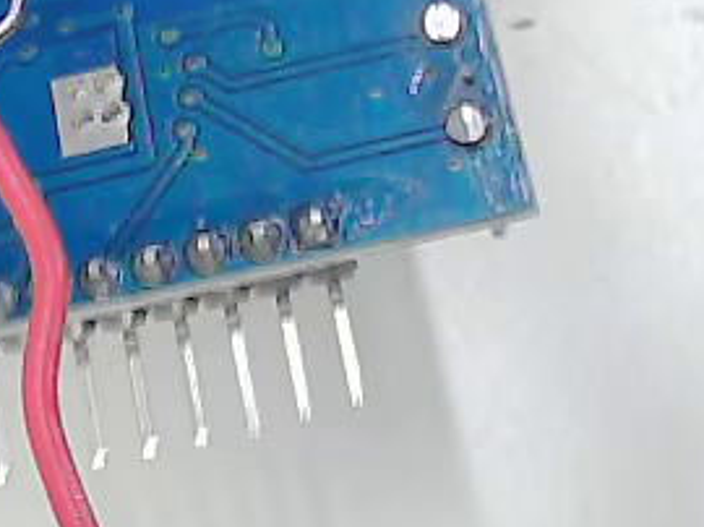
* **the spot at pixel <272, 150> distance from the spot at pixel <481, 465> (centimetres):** 8.4
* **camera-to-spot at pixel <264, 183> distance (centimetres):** 16.6
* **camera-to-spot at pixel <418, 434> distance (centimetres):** 24.0
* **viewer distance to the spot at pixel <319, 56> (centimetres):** 16.9
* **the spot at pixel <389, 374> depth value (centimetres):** 24.3
